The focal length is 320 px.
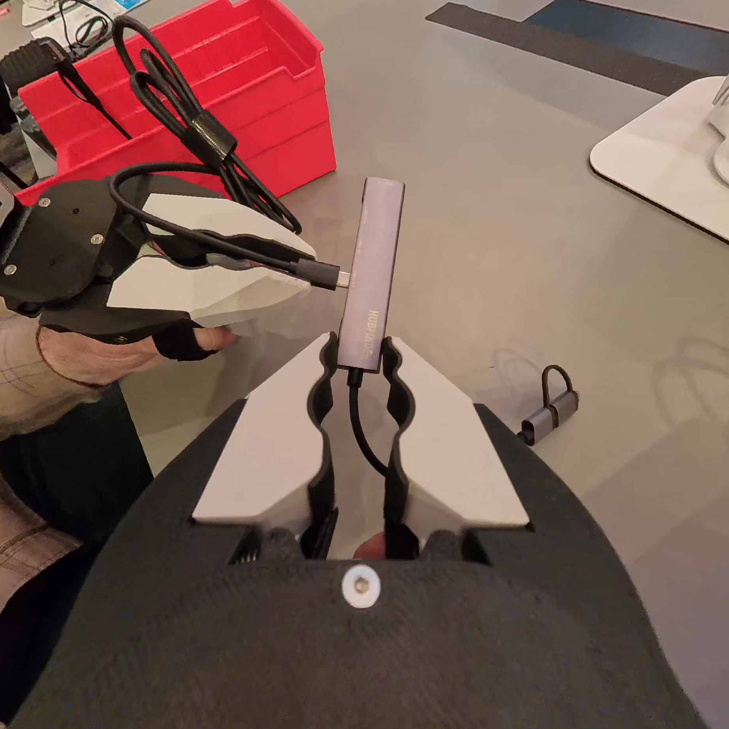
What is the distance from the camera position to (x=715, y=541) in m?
0.17

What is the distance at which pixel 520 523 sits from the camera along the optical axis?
0.207 feet

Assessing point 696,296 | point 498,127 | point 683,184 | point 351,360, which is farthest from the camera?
point 498,127

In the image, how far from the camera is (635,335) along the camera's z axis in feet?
0.73

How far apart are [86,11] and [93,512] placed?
3.919 ft

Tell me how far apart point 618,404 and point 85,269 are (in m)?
0.31

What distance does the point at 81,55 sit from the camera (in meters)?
0.67

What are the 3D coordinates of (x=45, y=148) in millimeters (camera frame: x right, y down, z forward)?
(-460, -309, 453)

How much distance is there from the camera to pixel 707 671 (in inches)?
5.90

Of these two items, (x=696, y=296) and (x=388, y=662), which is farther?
(x=696, y=296)

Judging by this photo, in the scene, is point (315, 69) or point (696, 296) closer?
point (696, 296)

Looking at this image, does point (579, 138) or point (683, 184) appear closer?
point (683, 184)

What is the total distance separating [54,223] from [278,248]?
0.11 metres

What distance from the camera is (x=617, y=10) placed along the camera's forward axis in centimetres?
39.0

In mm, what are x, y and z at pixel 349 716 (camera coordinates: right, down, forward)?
(-2, 42, 37)

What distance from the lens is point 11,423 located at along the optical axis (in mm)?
221

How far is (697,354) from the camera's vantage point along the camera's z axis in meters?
0.21

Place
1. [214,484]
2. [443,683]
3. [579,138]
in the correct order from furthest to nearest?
[579,138] → [214,484] → [443,683]

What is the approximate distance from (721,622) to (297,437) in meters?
0.23

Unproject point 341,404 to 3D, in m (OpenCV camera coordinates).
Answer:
(-0.018, 0.031, 0.238)

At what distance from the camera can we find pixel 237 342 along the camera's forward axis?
0.912ft

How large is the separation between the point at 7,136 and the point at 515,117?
3436mm

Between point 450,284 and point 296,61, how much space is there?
28.1 cm
